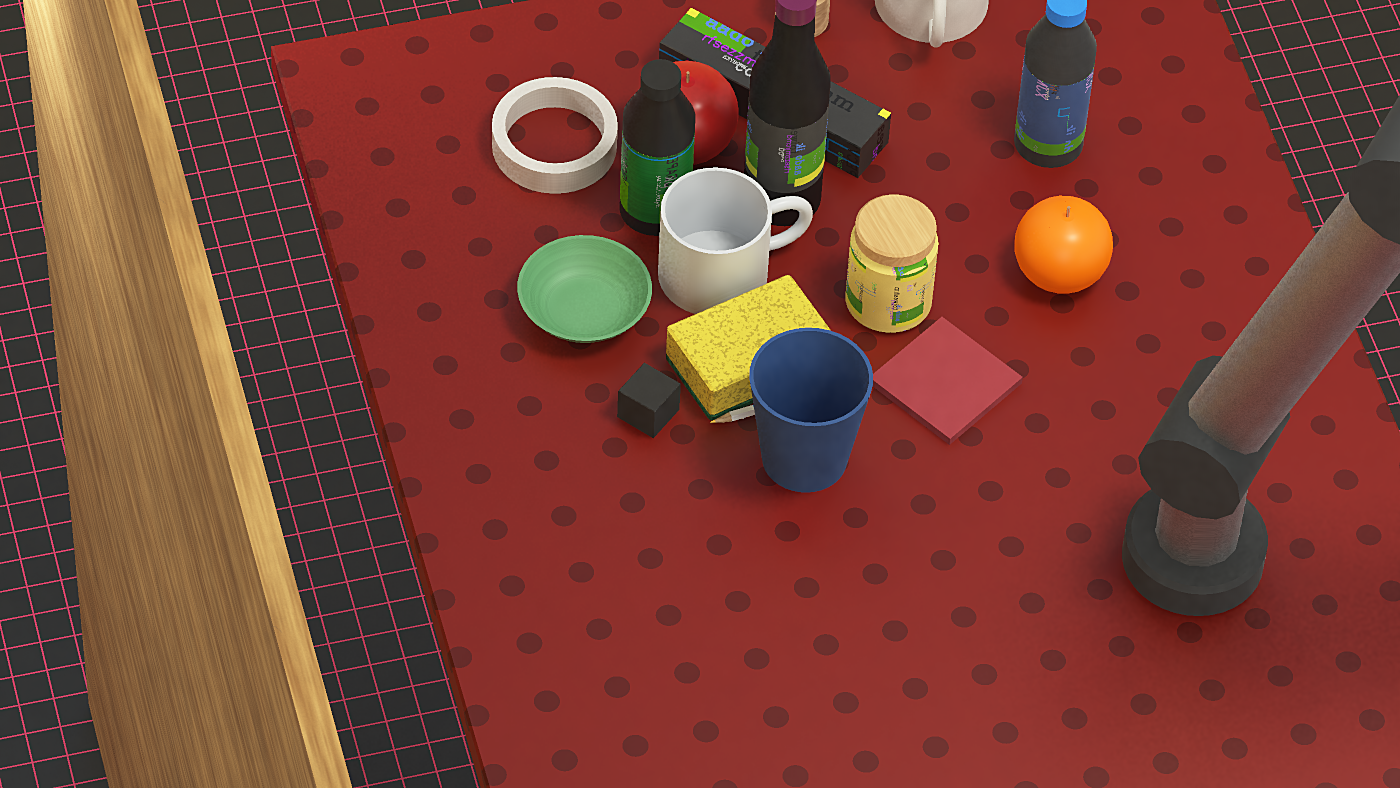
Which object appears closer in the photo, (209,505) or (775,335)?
(209,505)

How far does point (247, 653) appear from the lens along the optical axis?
3.492 meters

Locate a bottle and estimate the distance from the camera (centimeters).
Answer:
[789, 111], 413.5 centimeters

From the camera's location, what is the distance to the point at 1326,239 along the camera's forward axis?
370.0 centimetres

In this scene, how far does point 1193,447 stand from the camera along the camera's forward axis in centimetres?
389.4

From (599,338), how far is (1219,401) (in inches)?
20.19

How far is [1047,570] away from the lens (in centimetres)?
405.7

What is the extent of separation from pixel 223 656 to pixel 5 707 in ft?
4.504

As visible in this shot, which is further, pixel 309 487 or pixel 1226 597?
pixel 309 487

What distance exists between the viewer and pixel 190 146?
17.667ft

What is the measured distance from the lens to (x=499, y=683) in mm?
3980

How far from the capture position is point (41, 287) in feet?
17.304

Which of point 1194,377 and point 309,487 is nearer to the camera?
point 1194,377

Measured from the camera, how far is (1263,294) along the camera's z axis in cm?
421.9

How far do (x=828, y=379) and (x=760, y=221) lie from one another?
0.164 m

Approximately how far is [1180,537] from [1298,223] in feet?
1.206

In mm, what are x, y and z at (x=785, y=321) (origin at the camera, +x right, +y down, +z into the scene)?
(63, -54, 4138)

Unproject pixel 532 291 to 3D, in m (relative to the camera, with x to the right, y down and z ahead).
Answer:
(-0.125, -0.077, 4.179)
